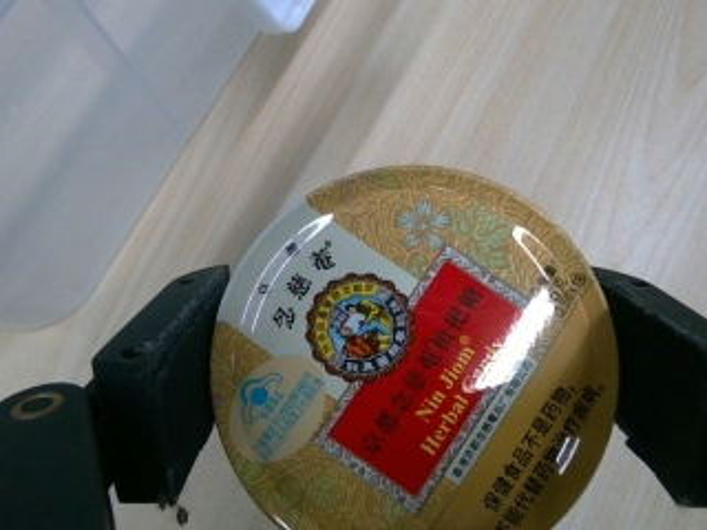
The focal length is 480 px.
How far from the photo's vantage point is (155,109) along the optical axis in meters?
0.191

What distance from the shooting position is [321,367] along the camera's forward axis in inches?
3.06

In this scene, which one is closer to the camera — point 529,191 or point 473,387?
point 473,387

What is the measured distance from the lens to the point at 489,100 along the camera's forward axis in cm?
18.7

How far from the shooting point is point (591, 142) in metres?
0.182

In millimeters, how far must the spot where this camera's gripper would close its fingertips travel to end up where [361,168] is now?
83

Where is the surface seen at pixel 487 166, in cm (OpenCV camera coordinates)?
(5.1, -3.7, 18.1)

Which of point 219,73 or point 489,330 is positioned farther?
point 219,73

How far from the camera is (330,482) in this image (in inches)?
3.00

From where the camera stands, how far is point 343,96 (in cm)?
19.0

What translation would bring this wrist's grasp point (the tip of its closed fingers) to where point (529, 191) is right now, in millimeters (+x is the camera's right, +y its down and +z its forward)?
(54, -35, 65)

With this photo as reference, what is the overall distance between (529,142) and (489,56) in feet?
0.131

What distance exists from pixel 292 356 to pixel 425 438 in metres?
0.025

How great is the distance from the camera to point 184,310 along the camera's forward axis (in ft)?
0.258

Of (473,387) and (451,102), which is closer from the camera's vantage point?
(473,387)

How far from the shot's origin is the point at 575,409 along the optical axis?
76 mm

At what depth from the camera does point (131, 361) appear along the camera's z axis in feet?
0.216

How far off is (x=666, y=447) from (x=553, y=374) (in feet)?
0.065

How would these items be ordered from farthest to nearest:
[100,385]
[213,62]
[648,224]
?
[213,62]
[648,224]
[100,385]

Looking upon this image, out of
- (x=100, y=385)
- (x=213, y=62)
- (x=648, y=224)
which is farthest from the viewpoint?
(x=213, y=62)

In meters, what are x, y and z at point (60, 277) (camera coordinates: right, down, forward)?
(-0.108, 0.004, 0.178)

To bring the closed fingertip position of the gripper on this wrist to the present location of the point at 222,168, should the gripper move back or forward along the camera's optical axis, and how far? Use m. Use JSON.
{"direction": "forward", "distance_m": 0.072}

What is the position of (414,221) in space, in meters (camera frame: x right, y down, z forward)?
(0.010, -0.007, 0.079)

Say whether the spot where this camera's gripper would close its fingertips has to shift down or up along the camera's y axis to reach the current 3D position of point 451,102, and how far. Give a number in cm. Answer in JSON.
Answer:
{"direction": "up", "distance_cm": 7.1}

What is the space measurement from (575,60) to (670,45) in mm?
39

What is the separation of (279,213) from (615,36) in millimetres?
153

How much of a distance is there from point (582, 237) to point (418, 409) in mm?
127
